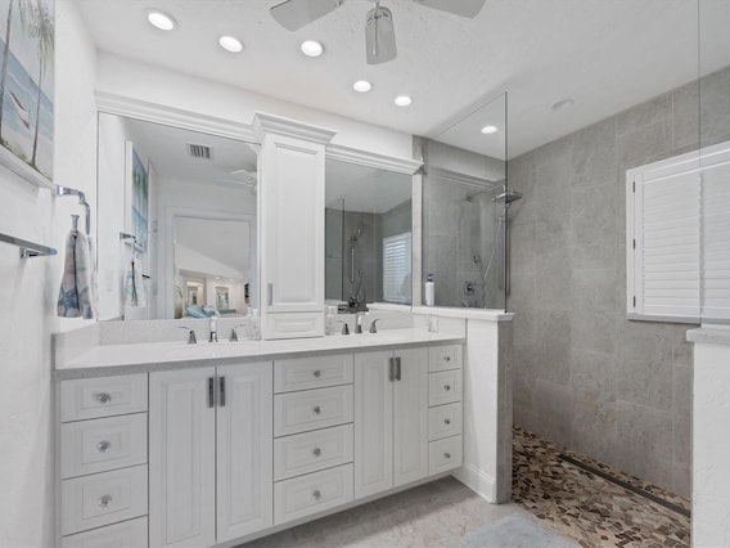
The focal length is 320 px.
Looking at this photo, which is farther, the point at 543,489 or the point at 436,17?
the point at 543,489

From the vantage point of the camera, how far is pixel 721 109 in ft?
3.94

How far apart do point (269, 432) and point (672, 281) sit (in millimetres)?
2685

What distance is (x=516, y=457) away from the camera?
2572 mm

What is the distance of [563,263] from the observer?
282 centimetres

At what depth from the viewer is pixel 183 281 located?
2.05 metres

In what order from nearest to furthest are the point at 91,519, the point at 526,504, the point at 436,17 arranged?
the point at 91,519 < the point at 436,17 < the point at 526,504

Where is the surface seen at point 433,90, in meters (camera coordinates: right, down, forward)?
(0.47, -1.25, 2.20)

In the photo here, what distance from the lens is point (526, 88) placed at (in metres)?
2.18

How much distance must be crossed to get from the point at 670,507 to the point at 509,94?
2.85m

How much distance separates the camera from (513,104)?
2.39 m

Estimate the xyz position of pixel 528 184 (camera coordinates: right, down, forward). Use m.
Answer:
(1.62, -0.88, 3.15)

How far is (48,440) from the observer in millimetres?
1243

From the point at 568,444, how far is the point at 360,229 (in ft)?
8.23

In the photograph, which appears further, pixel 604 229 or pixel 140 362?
pixel 604 229

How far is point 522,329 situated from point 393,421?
6.13 feet

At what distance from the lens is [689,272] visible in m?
2.04

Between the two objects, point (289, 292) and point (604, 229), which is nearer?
point (289, 292)

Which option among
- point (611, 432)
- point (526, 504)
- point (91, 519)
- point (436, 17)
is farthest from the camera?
point (611, 432)

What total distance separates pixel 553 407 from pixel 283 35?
3.42 meters

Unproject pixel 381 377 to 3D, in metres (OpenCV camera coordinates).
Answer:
(0.10, 0.62, 1.92)

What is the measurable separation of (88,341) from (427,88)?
8.17ft

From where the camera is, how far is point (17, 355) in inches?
40.8
